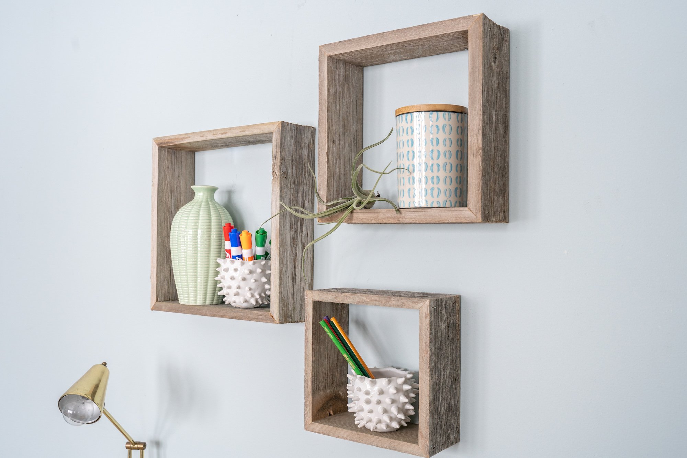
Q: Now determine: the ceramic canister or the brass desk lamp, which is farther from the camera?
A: The brass desk lamp.
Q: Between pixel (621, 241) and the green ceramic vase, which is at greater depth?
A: The green ceramic vase.
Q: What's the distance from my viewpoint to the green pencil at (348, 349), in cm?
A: 122.2 centimetres.
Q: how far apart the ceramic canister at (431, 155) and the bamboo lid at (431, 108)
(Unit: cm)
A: 6.1 centimetres.
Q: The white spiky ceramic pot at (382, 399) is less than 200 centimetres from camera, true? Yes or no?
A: Yes.
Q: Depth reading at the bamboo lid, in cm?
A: 115.4 centimetres.
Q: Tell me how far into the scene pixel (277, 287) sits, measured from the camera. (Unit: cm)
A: 129.1 centimetres.
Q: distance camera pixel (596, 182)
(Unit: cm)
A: 111.9 centimetres.
